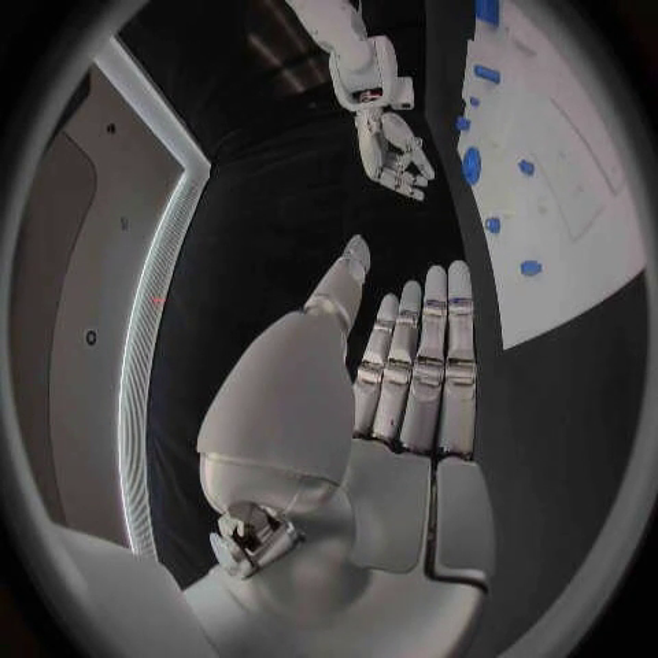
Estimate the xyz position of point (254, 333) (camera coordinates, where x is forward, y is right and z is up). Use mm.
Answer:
(776, -344, -11)

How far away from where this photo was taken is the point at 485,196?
23.1cm

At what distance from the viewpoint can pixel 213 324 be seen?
874mm

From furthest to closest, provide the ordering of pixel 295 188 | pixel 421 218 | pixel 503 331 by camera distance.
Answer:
pixel 295 188 > pixel 421 218 > pixel 503 331

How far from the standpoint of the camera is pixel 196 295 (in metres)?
0.98

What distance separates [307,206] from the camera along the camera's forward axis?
84.9cm

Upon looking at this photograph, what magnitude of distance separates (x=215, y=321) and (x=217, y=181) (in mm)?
1133

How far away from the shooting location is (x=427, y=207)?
25.45 inches

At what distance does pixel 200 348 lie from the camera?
2.852 feet

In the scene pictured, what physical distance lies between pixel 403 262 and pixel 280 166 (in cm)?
94.9

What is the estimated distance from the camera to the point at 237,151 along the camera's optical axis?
4.111ft

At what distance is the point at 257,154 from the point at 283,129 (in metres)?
0.25

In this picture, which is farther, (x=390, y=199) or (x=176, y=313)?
(x=176, y=313)

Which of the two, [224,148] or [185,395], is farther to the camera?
[224,148]

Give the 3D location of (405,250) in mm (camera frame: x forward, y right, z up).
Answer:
(647, 265, 239)

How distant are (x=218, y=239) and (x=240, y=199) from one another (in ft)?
0.85

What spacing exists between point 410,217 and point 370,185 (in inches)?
9.43

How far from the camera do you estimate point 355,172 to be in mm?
814

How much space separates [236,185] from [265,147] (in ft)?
1.11

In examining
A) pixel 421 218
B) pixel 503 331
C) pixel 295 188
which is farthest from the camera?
pixel 295 188

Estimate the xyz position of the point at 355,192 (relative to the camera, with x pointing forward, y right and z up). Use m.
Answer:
(0.783, 0.103, 0.513)

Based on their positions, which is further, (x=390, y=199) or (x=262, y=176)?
(x=262, y=176)

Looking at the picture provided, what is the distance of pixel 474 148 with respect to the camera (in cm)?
22.0
